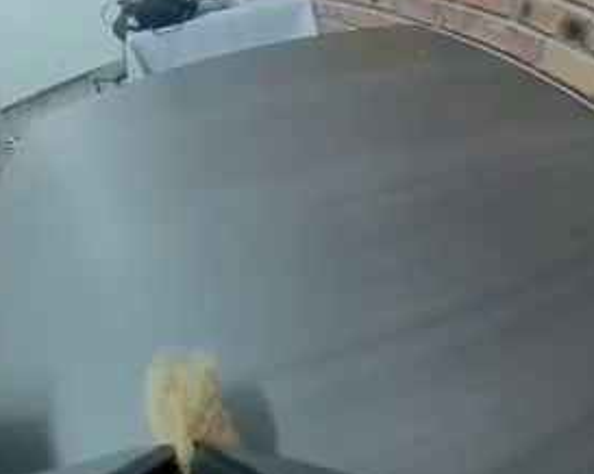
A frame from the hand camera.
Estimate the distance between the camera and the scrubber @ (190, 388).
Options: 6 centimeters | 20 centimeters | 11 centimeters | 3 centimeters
11 centimeters

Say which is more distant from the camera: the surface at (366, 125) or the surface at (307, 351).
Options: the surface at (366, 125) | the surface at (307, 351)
the surface at (366, 125)

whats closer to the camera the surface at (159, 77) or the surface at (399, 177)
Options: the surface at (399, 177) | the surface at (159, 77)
the surface at (399, 177)

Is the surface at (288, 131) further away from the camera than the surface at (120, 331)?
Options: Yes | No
Yes

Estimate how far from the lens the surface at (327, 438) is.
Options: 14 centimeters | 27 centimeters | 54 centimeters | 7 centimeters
14 centimeters

